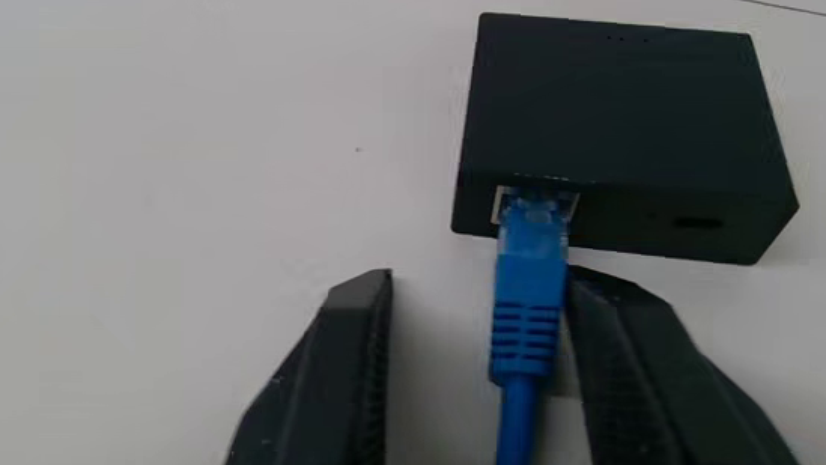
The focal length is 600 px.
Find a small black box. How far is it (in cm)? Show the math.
Position in the image: (640, 121)
Opposite edges: (467, 120), (783, 153)
Span in pixels = sqrt((783 - 467)**2 + (153 - 120)**2) = 318 px
Real span ~ 5.4 cm
Distance = focal length * real span / span in pixels = 600 * 5.4 / 318 = 10.2 cm
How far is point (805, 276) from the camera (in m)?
0.111
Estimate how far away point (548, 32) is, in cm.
11.8
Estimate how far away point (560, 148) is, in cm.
10.1
